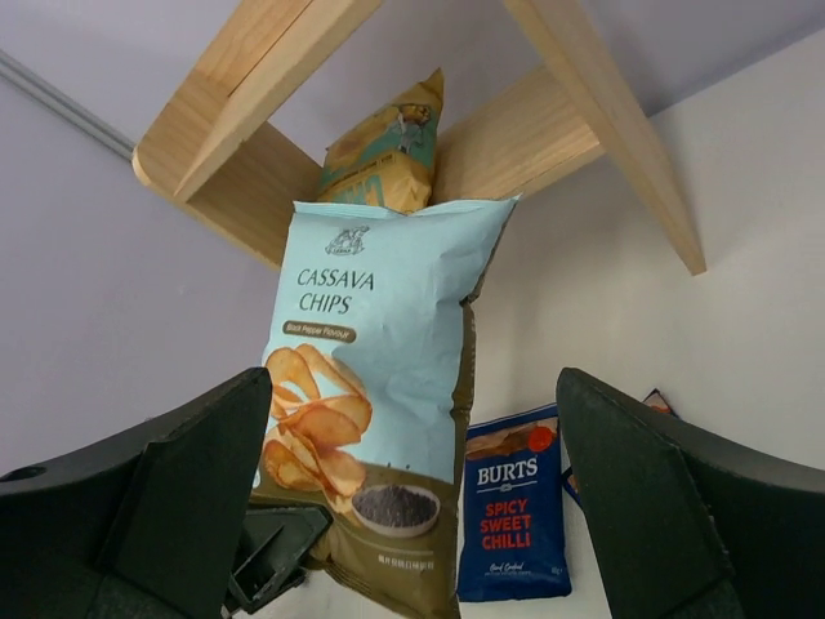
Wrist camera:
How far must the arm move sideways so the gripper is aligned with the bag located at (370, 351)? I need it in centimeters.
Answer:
2.5 cm left
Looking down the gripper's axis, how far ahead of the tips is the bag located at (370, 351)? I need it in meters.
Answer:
0.090 m
